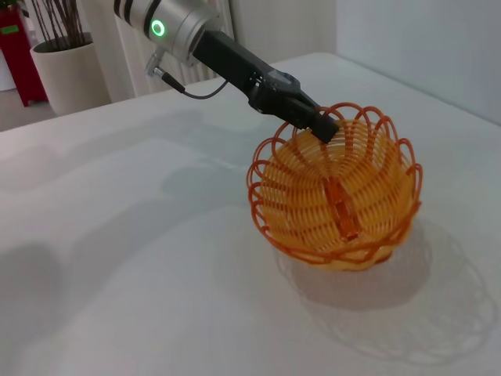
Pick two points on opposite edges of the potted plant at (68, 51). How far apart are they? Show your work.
True size ≈ 22.8 cm
Endpoints: (34, 63), (92, 44)
Size in pixels = √((92 − 34)² + (63 − 44)²) = 61 px
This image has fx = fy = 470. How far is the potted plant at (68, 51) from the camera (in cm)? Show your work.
Depth = focal length × true size / size in pixels = 470 × 22.8 / 61 = 175.7 cm
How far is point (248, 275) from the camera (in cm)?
38.5
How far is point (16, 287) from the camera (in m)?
0.411
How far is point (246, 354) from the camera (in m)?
0.320
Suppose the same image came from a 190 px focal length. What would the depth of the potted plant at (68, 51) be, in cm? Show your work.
Depth = focal length × true size / size in pixels = 190 × 22.8 / 61 = 71.0 cm
